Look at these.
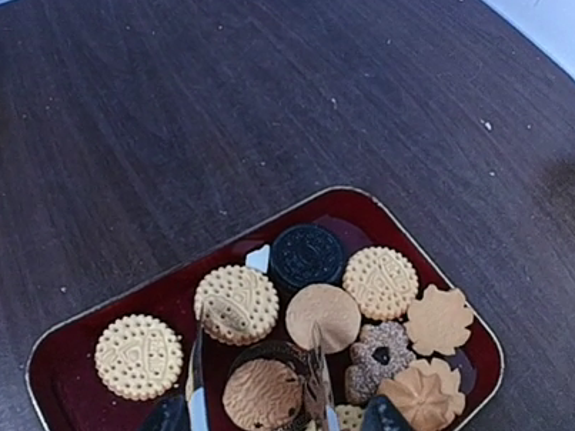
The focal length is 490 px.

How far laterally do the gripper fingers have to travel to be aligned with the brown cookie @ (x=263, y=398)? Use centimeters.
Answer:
Left: 0.4cm
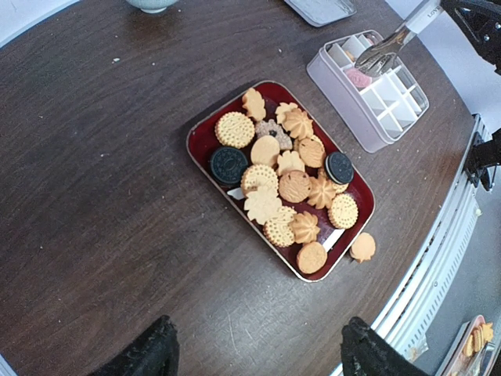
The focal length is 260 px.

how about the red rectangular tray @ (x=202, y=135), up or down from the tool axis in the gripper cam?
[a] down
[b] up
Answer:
[b]
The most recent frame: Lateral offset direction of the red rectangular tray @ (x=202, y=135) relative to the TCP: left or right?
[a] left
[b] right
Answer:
[a]
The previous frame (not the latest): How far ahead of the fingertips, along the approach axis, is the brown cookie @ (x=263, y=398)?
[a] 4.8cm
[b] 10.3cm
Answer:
[b]
